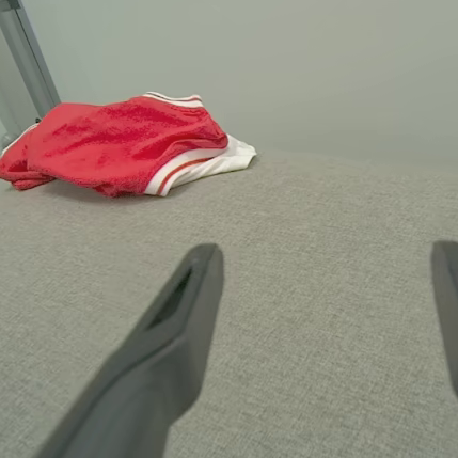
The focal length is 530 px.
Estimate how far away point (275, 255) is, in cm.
34.5
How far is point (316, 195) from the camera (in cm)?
41.5
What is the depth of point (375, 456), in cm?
21.6
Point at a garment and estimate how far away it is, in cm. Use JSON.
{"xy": [122, 143], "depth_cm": 49.5}
